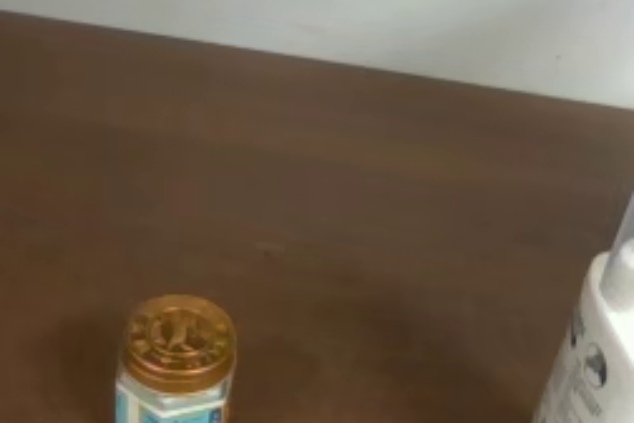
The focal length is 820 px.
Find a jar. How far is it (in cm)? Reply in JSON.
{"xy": [179, 343], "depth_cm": 27.6}
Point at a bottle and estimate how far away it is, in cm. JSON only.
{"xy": [627, 371], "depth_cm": 23.1}
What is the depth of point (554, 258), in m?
0.440
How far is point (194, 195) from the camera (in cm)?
45.2
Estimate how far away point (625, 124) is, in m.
0.604
